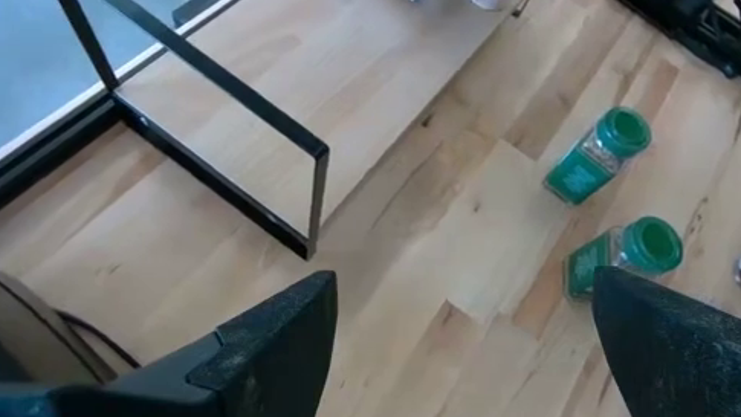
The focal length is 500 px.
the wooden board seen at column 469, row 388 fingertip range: 32.1 centimetres
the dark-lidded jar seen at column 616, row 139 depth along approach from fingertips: 30.8 centimetres
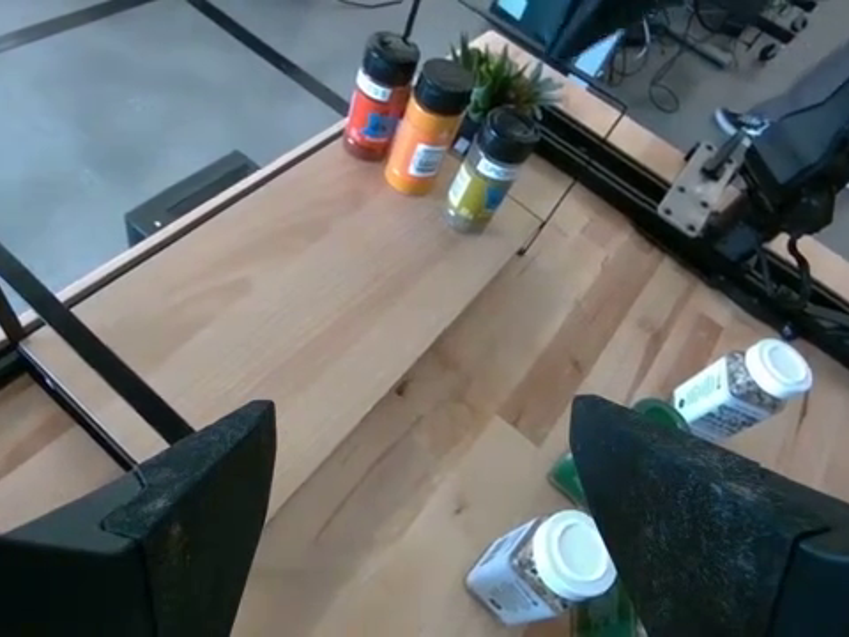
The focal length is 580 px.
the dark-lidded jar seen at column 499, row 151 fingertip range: 37.2 centimetres
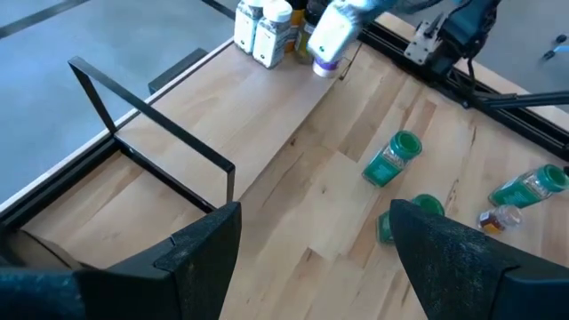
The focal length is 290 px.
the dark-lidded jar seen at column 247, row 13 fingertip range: 44.3 centimetres
